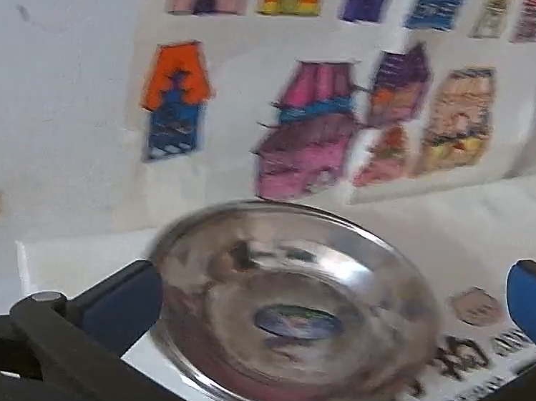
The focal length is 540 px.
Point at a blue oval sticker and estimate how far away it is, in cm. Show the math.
Position in the image: (298, 323)
Opposite edges: (255, 315), (342, 329)
Apparent size = sqrt((342 - 255)^2 + (329 - 315)^2) = 88 px
True size: about 5.1 cm
Distance from the camera = focal length * true size / apparent size = 540 * 5.1 / 88 = 31.3 cm
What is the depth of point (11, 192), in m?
0.282
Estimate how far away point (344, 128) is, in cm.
38.5
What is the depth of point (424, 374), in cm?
28.9
